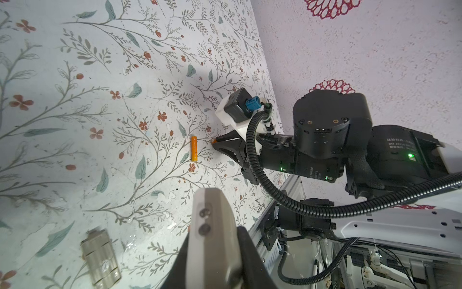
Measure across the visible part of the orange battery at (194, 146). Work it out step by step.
Physical size ≈ 4.3 cm
Endpoints: (194, 136), (194, 161)
Size in pixels = 161 - 136 = 25 px
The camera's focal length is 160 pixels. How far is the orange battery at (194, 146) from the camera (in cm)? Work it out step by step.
Depth = focal length * physical size / size in pixels = 160 * 4.3 / 25 = 27.5 cm
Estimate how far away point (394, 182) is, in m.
0.174
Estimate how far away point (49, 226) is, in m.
0.152
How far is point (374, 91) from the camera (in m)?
0.530
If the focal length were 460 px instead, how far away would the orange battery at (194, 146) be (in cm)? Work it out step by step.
Depth = focal length * physical size / size in pixels = 460 * 4.3 / 25 = 79.1 cm
